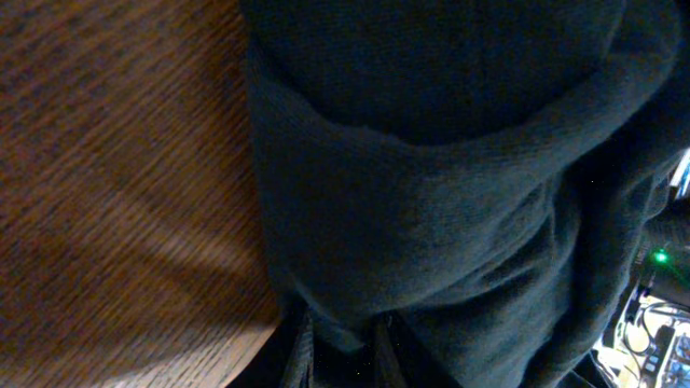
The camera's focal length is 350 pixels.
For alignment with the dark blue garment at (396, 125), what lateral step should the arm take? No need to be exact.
1 centimeter to the right
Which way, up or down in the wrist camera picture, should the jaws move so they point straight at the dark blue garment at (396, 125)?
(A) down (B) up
(B)
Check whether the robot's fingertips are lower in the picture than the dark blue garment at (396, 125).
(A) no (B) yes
(B)
